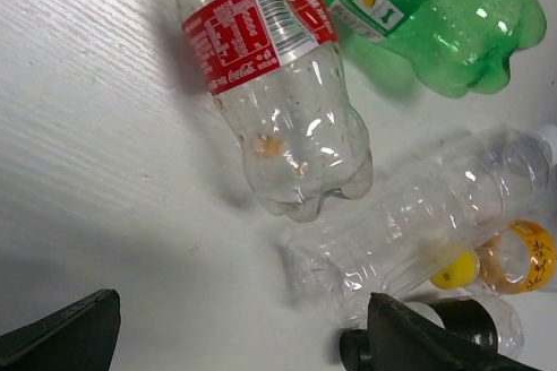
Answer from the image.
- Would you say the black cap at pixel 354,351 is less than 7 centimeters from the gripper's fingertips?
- No
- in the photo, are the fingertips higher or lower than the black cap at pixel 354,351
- Higher
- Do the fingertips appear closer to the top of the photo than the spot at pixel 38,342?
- Yes
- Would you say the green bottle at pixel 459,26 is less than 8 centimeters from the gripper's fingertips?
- No
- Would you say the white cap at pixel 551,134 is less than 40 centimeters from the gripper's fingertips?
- Yes
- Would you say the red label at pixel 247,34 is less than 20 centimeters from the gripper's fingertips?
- Yes
